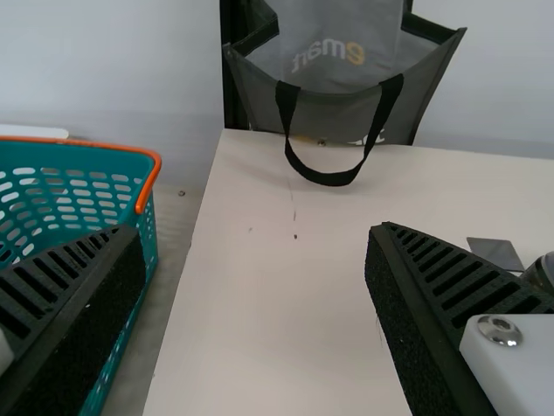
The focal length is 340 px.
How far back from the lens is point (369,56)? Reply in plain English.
The depth of point (369,56) is 57.5 cm.
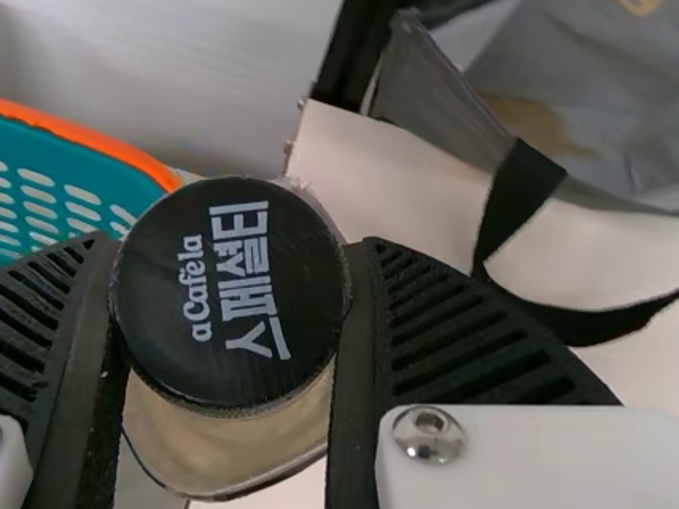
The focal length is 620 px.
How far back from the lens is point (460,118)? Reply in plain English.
The depth of point (460,118) is 31.8 cm.
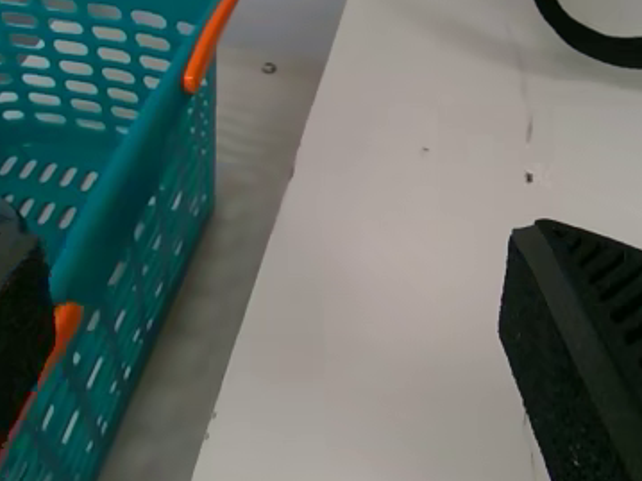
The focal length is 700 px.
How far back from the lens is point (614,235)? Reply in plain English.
The depth of point (614,235) is 36.0 cm.
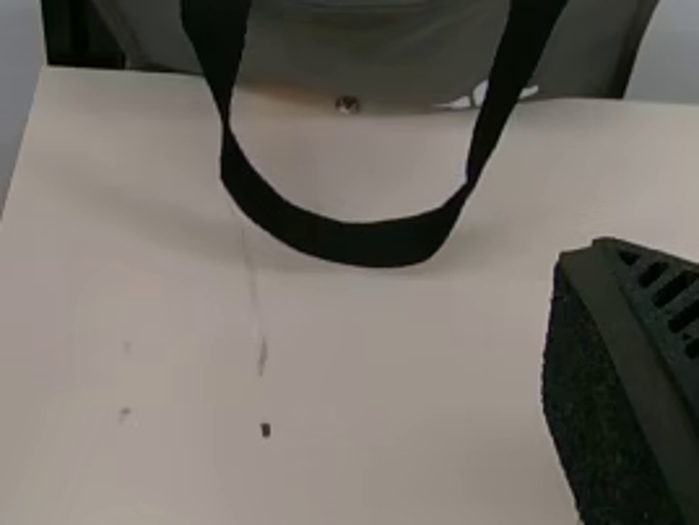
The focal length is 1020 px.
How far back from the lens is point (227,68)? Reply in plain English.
The depth of point (227,68) is 35.5 cm.
